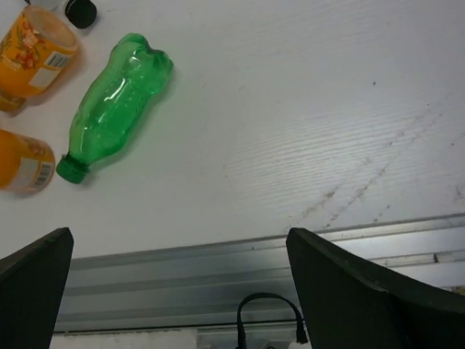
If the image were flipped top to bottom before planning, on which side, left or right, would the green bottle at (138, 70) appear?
left
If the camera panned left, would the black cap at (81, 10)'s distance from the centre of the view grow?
no
